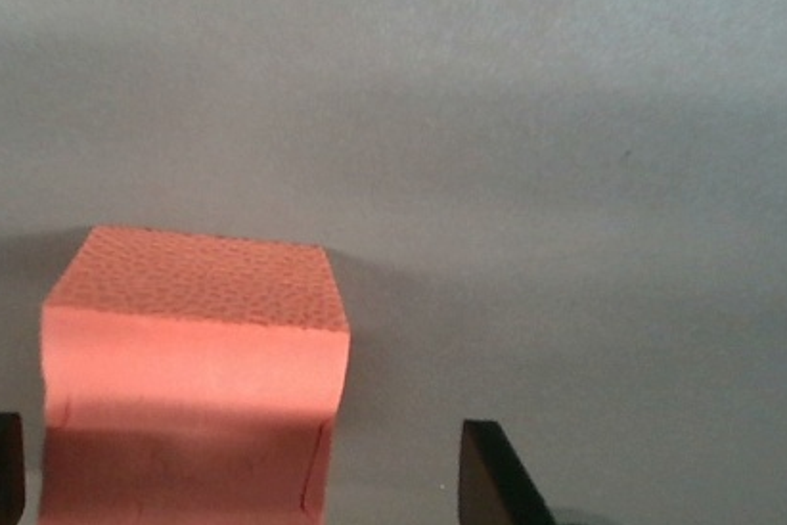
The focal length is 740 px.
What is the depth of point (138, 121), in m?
0.185
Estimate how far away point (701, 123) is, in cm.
19.3
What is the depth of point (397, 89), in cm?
18.7
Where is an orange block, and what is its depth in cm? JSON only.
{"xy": [196, 349], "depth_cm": 13.3}
